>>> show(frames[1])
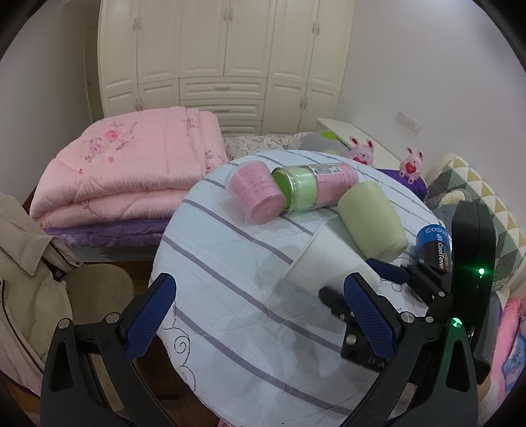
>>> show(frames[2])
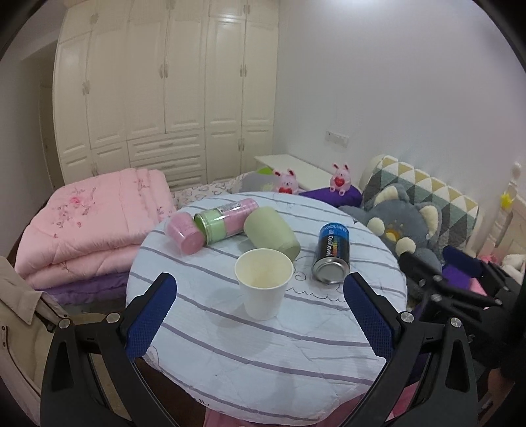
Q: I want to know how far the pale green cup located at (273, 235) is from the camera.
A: About 353 mm.
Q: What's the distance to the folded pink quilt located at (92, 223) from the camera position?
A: About 680 mm.
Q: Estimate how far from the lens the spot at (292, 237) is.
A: About 353 mm.
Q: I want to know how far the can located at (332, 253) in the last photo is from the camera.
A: About 311 mm.
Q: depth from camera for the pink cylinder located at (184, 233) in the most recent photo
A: About 356 mm.
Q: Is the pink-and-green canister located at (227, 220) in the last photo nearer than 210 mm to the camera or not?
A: No.
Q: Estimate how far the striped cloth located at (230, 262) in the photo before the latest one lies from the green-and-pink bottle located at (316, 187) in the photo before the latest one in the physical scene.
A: About 148 mm.
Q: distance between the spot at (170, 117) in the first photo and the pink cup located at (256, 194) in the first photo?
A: About 1090 mm.
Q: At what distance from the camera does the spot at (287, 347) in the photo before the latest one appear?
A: About 160 mm.
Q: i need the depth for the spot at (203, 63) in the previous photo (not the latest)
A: About 1326 mm.
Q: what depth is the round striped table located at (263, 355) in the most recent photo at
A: About 214 mm.
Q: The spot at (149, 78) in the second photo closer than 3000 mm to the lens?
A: Yes.
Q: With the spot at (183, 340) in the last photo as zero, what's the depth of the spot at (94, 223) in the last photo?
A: About 463 mm.
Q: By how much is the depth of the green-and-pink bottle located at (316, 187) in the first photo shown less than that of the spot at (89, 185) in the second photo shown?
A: 750 mm.
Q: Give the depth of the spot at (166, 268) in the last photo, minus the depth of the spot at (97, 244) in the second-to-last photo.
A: -359 mm.
